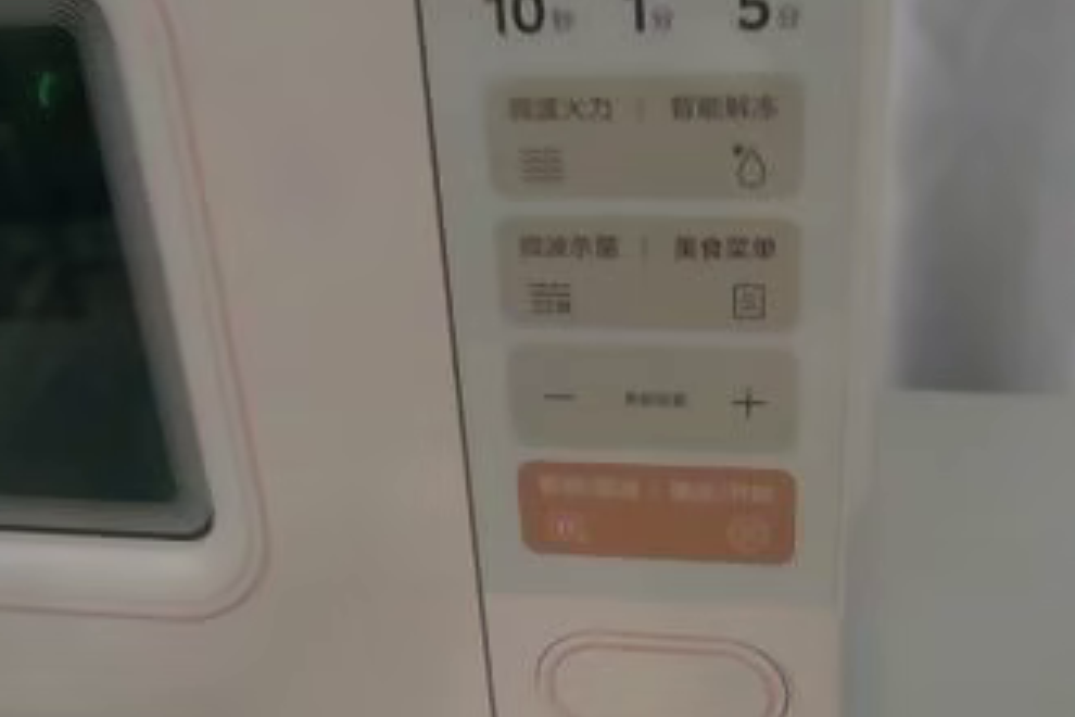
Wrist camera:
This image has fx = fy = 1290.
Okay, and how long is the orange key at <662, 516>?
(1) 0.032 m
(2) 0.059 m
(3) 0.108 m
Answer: 2
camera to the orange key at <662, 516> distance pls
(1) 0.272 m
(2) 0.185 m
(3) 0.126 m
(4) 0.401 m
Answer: 1
